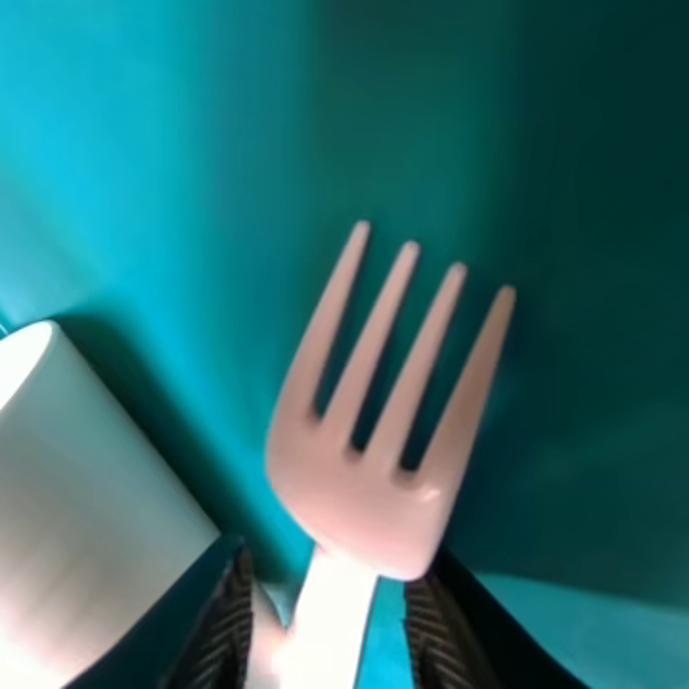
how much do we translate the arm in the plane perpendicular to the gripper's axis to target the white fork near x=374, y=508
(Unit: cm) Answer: 1 cm to the right, then 2 cm up
